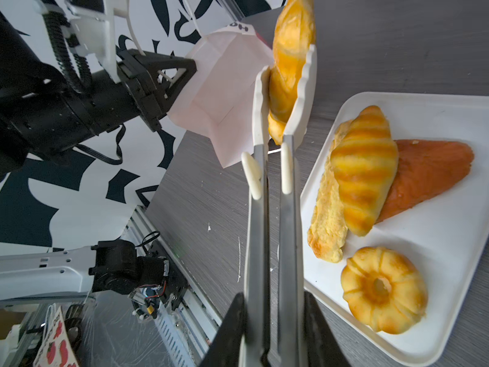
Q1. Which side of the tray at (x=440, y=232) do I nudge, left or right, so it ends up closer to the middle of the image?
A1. Right

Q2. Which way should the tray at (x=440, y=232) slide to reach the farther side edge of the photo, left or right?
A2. Left

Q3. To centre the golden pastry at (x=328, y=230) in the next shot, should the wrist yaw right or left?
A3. Right

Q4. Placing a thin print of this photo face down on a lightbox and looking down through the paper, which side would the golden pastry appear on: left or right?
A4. Left

